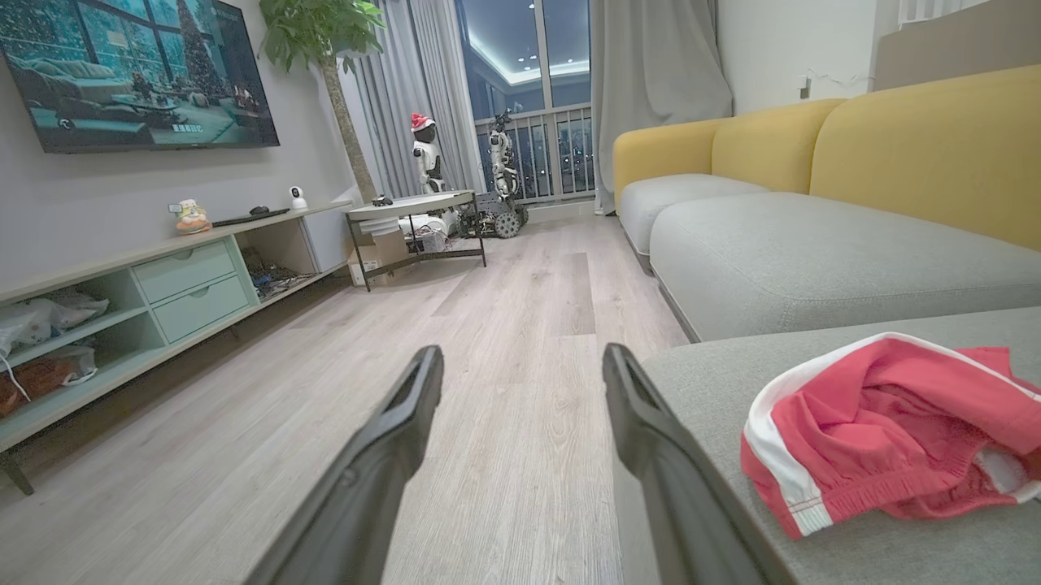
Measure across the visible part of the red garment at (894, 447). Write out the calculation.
Real size ≈ 12.1 cm
Edges: (878, 336), (904, 517)
Size in pixels = √((904 − 878)² + (517 − 336)²) = 183 px
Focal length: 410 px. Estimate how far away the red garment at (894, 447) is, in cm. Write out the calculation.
Distance = focal length × real size ÷ size in pixels = 410 × 12.1 ÷ 183 = 27.1 cm
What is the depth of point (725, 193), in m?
1.61
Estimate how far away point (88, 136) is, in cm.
139.1
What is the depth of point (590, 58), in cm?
333.2
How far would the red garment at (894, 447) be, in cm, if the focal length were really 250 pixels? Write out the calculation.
Distance = focal length × real size ÷ size in pixels = 250 × 12.1 ÷ 183 = 16.5 cm
